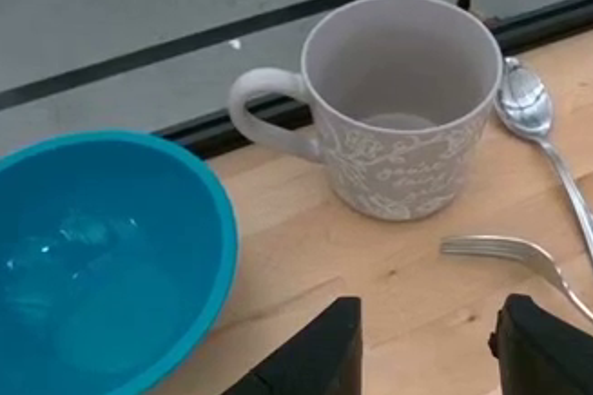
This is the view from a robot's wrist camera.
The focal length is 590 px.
(1) To push the fork located at x=539, y=260 off the nearer of the photo's left and right edges, which side of it do I poke, left or right?
Solution: left
(2) Which side edge of the image, left or right, would the fork located at x=539, y=260 reach if pushed sideways along the longest route out?
Solution: left
